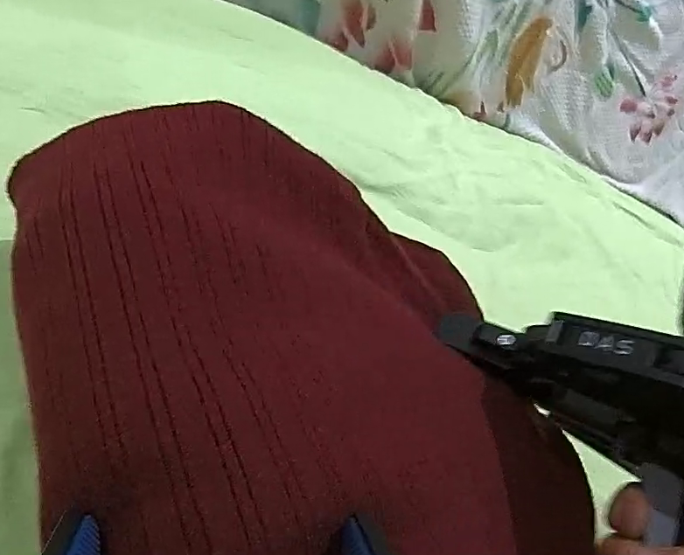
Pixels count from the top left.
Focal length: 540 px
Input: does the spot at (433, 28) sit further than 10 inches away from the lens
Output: yep
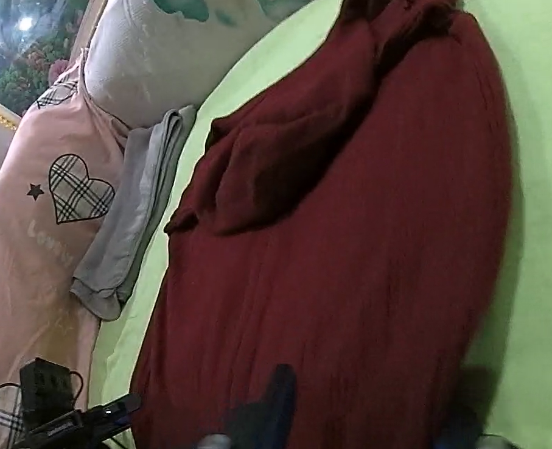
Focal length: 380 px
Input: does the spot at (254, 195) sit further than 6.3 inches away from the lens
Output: yep
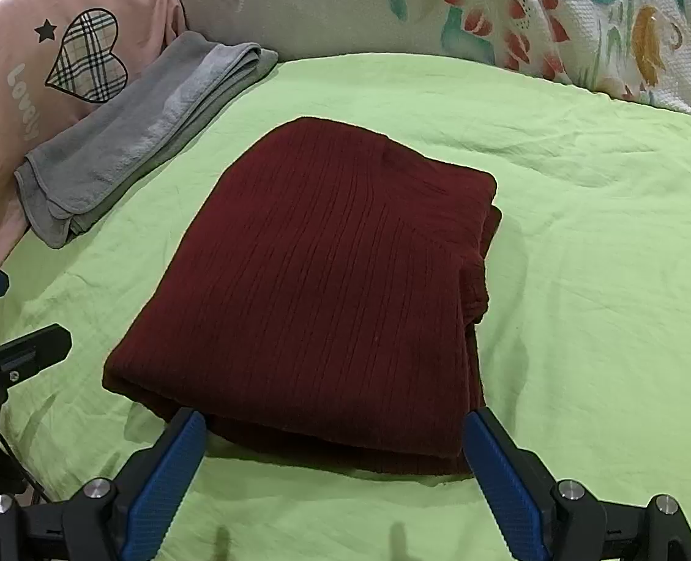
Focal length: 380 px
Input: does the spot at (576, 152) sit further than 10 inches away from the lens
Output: yep
